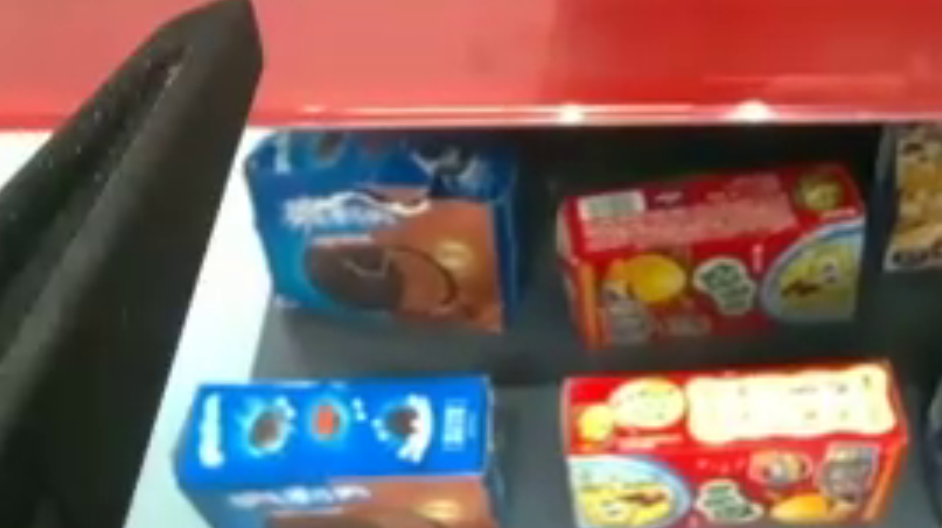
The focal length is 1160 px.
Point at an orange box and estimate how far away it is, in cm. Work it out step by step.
Position in the image: (726, 449)
Edge pixels: (569, 457), (905, 440)
Apparent size = √((905 - 569)² + (457 - 440)²) = 336 px
Physical size ≈ 15.4 cm
Distance = focal length · physical size / apparent size = 1160 · 15.4 / 336 = 53.2 cm
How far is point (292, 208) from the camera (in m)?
0.632
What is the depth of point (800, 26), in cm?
25.2
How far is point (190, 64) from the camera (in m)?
0.110
